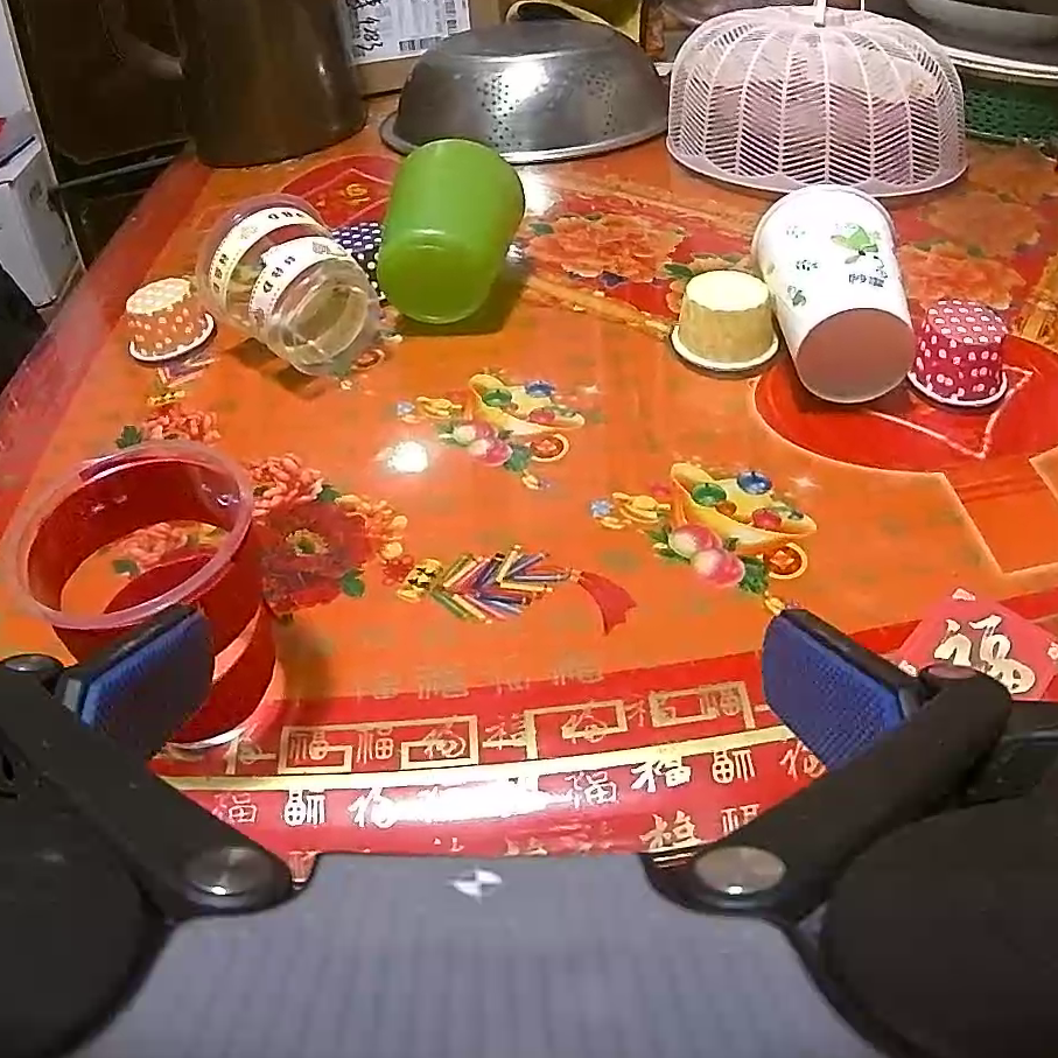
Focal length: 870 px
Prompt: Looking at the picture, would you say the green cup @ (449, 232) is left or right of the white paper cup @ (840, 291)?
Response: Left

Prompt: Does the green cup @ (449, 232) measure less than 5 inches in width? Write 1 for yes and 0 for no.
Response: 1

